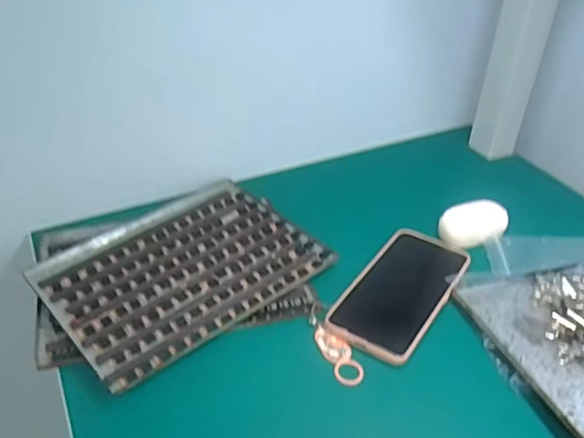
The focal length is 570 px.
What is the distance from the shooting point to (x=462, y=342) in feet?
1.59

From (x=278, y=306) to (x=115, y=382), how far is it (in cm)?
15.9

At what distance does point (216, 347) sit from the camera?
0.47 meters

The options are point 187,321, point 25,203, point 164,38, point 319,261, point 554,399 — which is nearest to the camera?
point 554,399

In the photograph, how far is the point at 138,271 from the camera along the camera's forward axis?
535 millimetres

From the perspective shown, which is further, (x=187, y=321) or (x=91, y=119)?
(x=91, y=119)

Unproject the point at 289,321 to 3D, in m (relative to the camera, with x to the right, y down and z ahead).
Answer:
(-0.003, 0.091, 0.502)

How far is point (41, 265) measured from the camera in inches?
21.00

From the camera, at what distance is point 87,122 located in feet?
2.74

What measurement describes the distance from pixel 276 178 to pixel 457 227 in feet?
0.79

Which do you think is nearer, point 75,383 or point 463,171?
point 75,383

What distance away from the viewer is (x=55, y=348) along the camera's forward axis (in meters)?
0.46

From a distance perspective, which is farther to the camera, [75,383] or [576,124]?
[576,124]

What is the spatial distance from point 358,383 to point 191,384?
13.4cm

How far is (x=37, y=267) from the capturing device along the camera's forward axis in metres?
0.53

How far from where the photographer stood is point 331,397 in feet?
1.47

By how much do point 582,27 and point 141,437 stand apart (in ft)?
2.33

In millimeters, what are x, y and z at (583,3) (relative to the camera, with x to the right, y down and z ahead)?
(359, -266, 740)

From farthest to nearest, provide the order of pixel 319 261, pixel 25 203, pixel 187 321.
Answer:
pixel 25 203, pixel 319 261, pixel 187 321

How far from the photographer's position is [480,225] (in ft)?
1.94

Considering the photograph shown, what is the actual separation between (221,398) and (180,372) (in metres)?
0.04

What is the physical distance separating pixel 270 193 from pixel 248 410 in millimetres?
324

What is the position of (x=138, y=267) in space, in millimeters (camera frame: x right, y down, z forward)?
(-149, 47, 539)
